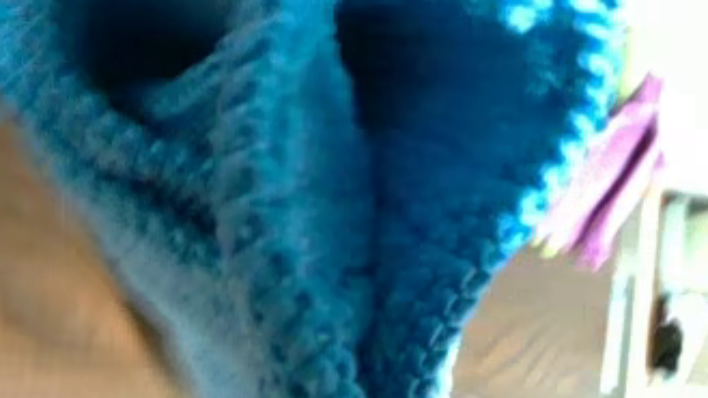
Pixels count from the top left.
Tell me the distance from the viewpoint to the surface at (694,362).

1.208 metres

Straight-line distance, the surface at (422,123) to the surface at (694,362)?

1.293 metres

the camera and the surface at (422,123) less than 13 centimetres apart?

yes

